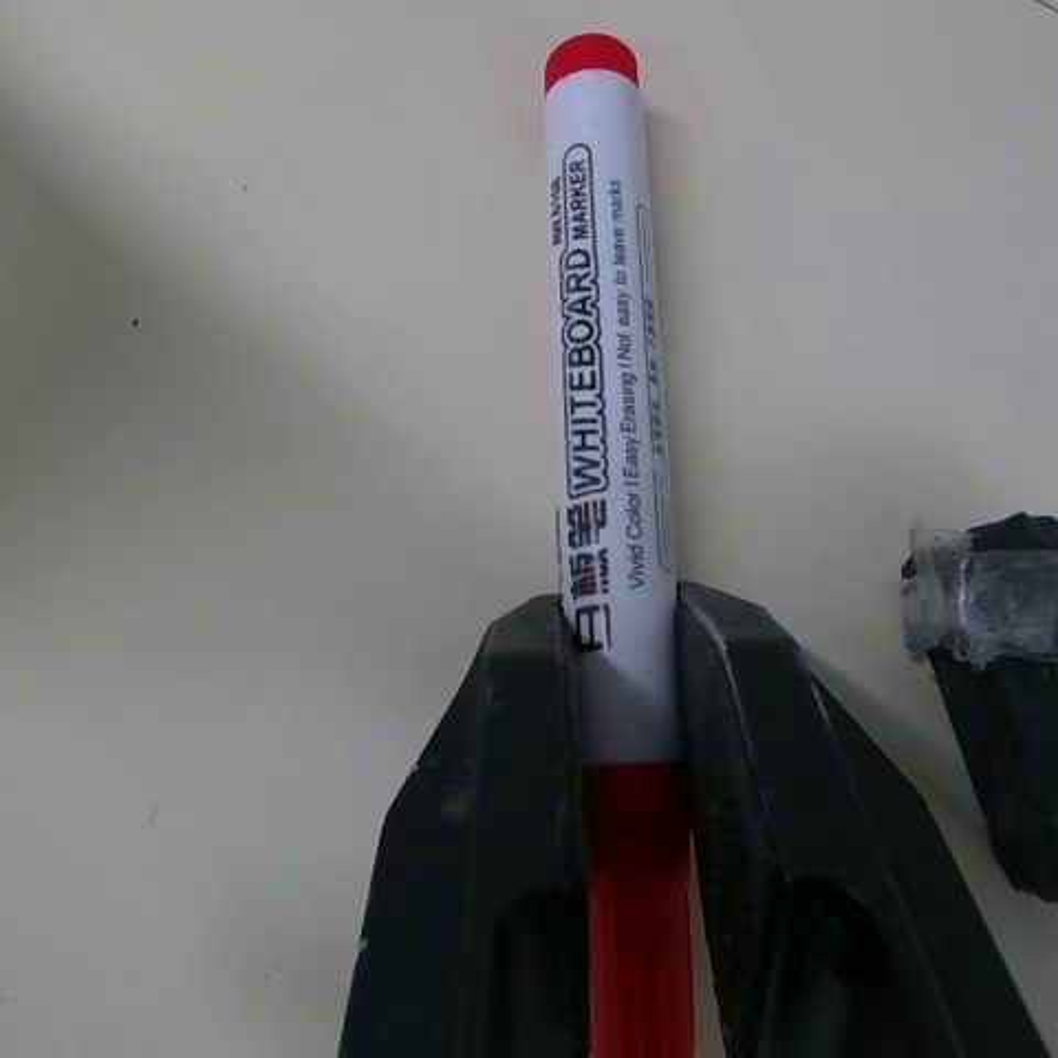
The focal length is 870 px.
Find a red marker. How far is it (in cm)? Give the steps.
Location: (613, 446)
Endpoints: (558, 550), (670, 544)
Size in the image = sqrt((670 - 558)**2 + (550 - 544)**2) = 112 px
Actual size ~ 1.2 cm
Depth = focal length * actual size / size in the image = 870 * 1.2 / 112 = 9.3 cm
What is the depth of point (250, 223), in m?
0.129
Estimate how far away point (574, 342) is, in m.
0.101
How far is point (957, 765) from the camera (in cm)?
10.8
